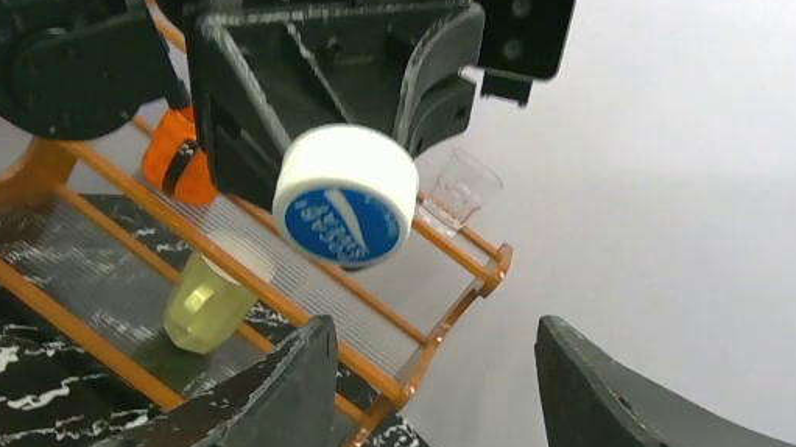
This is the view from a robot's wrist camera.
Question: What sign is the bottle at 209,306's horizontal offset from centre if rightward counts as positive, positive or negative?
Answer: negative

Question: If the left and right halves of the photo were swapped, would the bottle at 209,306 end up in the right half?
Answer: yes

